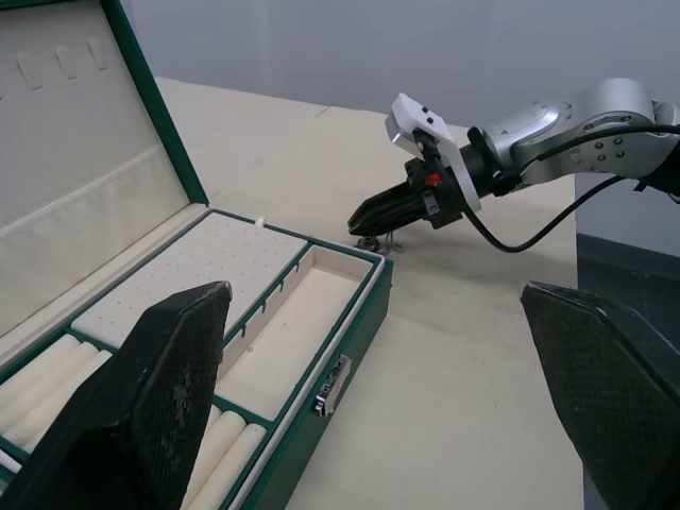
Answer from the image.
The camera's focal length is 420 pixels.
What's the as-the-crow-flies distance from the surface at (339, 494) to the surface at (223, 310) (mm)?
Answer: Around 187 mm, point to point.
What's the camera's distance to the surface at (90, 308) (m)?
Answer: 0.263 m.
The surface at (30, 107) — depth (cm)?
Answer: Around 25.1 cm.
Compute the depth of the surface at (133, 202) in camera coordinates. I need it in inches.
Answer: It's roughly 12.3 in from the lens.
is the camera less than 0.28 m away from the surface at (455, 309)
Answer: no
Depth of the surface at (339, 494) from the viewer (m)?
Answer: Around 0.237 m.
